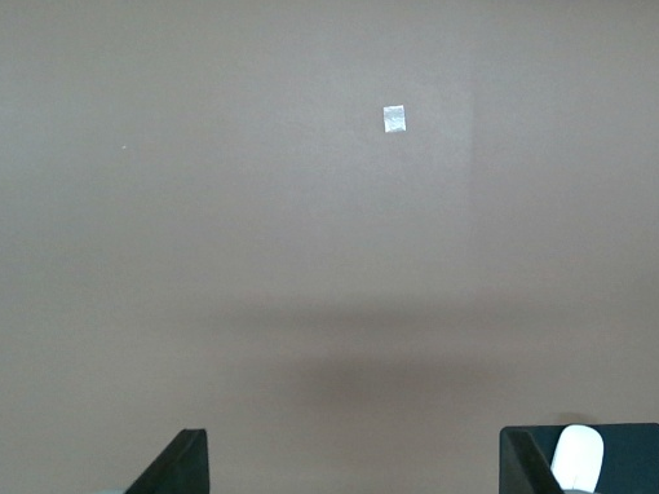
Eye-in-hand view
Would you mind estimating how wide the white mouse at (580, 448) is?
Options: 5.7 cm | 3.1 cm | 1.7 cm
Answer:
5.7 cm
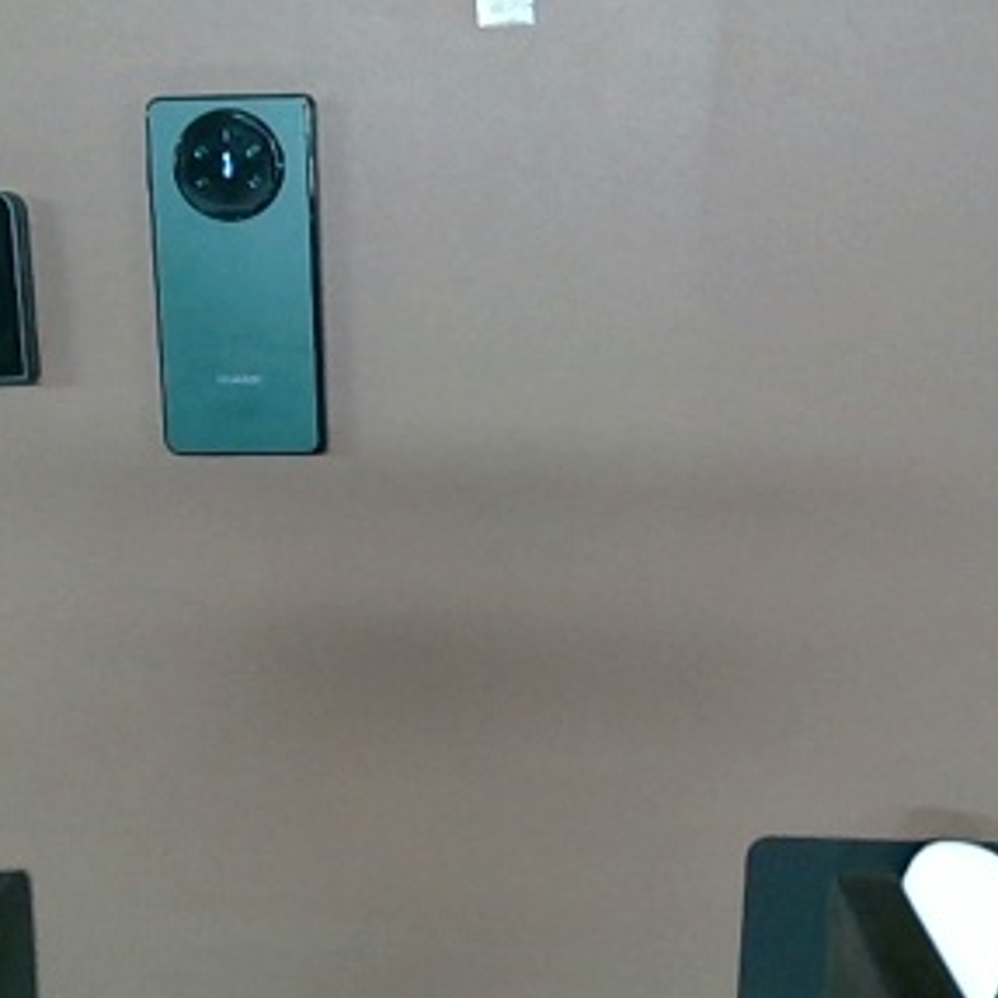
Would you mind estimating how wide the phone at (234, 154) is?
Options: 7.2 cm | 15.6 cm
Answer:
7.2 cm
